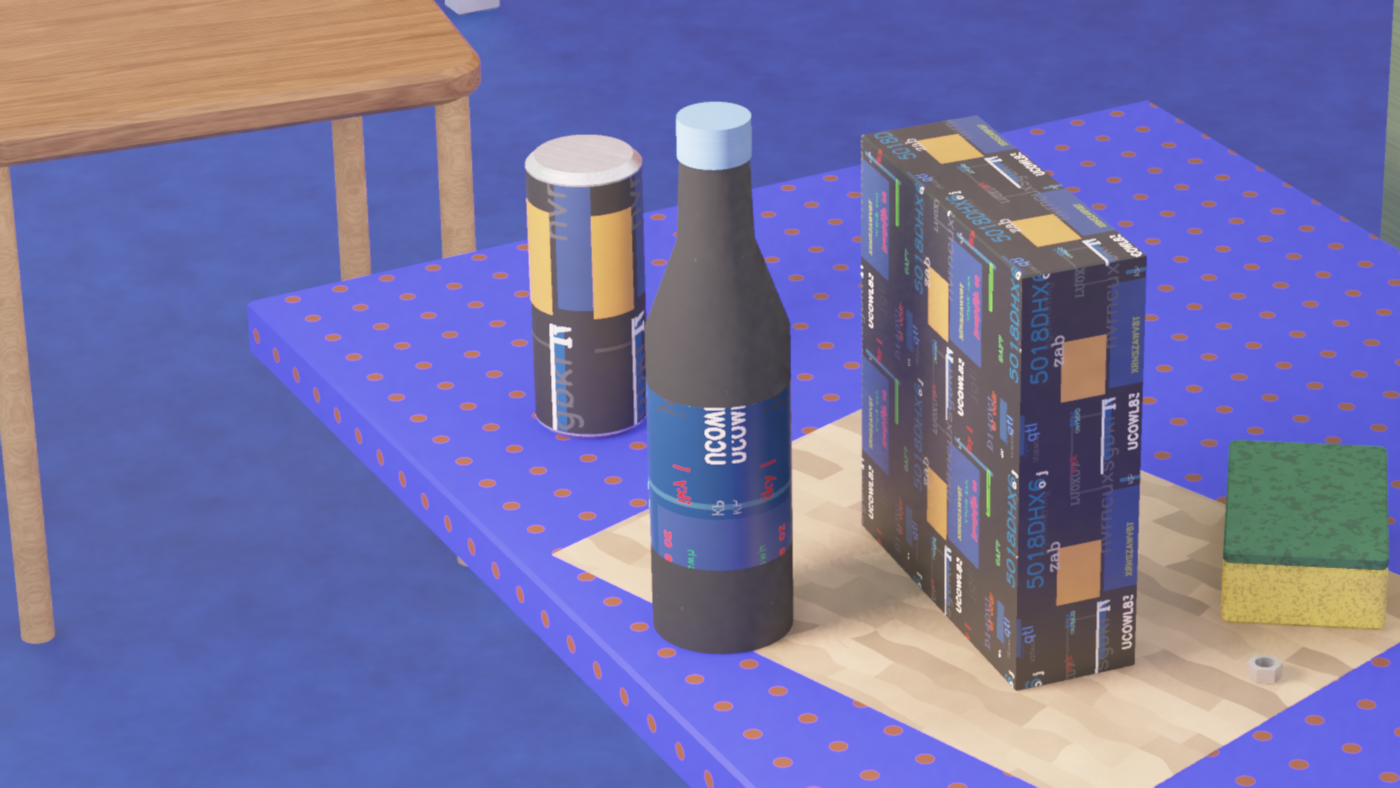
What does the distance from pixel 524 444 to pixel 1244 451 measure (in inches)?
13.17

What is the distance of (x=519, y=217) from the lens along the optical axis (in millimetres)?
4302

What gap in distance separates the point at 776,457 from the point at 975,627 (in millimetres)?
113

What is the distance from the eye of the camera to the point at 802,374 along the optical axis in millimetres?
2007

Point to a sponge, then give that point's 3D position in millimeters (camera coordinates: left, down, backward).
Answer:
(1306, 535), at (-256, 60, -1776)

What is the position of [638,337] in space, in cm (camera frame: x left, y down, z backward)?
(2.8, -2.6, -193.5)

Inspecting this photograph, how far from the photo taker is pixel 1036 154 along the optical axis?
7.359 feet

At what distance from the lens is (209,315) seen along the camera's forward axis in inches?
161.50

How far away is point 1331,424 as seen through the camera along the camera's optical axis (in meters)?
1.948

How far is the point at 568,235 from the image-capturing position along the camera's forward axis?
189.9cm

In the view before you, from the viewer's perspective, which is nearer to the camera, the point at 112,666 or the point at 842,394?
the point at 842,394

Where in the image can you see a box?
(1002,398)

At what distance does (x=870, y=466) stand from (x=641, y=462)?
13.2 centimetres

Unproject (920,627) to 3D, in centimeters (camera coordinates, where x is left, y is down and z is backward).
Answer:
(-9.3, 9.9, -178.3)

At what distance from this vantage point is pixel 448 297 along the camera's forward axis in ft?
6.867

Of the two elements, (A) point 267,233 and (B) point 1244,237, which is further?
(A) point 267,233

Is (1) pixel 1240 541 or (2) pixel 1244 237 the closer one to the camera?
(1) pixel 1240 541

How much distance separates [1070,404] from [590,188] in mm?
300

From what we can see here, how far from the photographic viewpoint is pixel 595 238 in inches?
74.78
